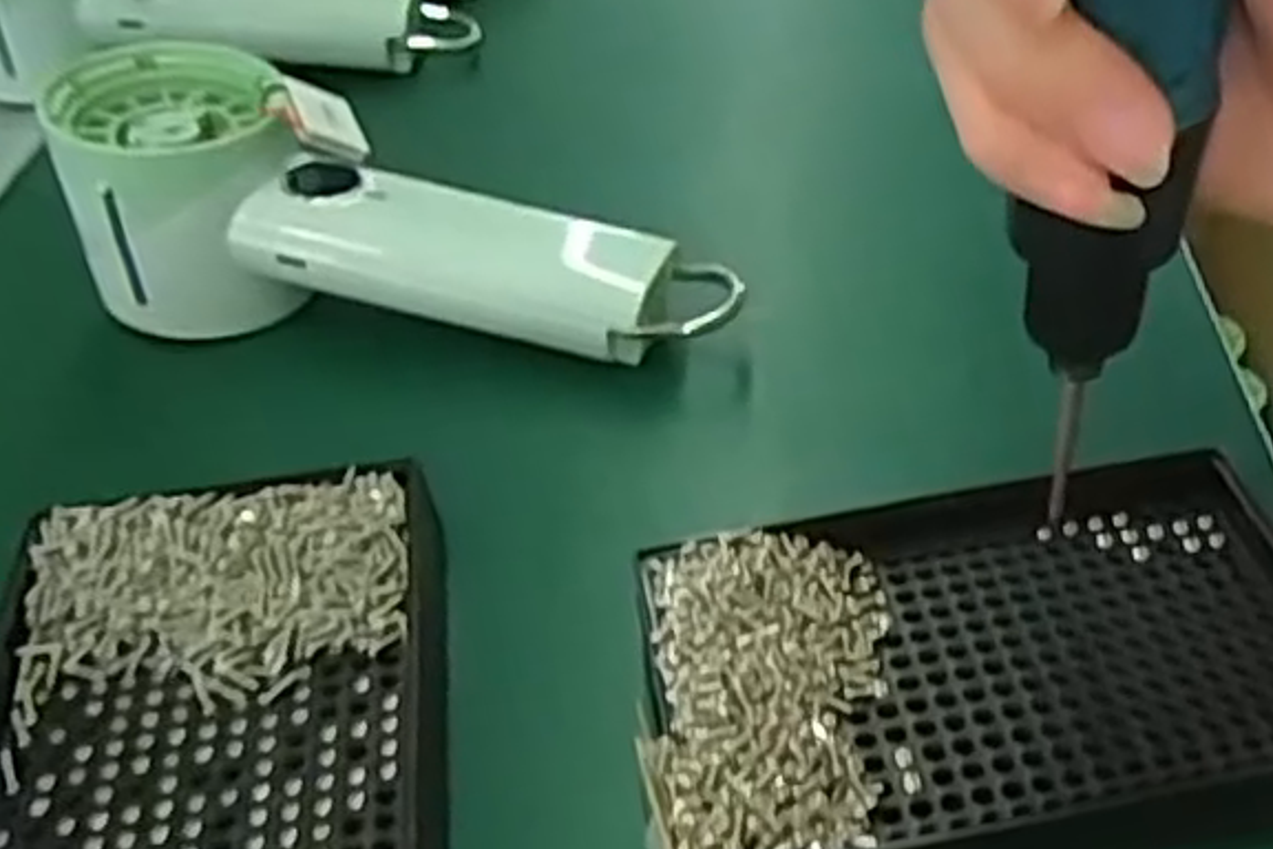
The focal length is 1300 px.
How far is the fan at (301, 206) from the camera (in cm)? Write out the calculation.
Edges: (80, 250), (742, 281)
Real size ≈ 19.2 cm
Size in pixels = sqrt((742 - 80)^2 + (281 - 250)^2) = 663 px
Depth = focal length * real size / size in pixels = 1300 * 19.2 / 663 = 37.6 cm
